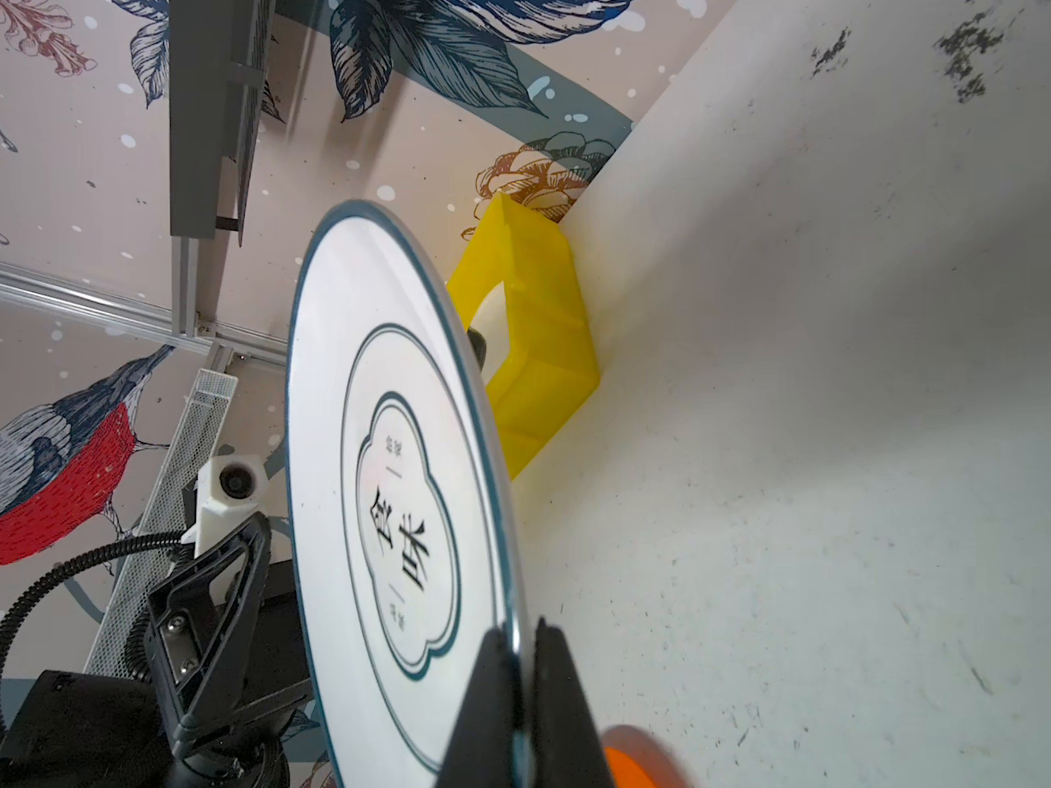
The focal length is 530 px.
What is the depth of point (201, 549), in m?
0.297
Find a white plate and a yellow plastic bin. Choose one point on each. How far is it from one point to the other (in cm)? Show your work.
White plate: pixel (398, 486), depth ≈ 14.9 cm
Yellow plastic bin: pixel (513, 277), depth ≈ 47.9 cm
Offset across the image ≈ 10.2 cm
Depth offset = 47.9 − 14.9 = 33.0 cm
Total distance = √(offset across the image² + depth offset²) = √(10.2² + 33.0²) = 34.5 cm
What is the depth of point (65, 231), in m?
0.718
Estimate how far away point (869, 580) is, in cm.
24.5
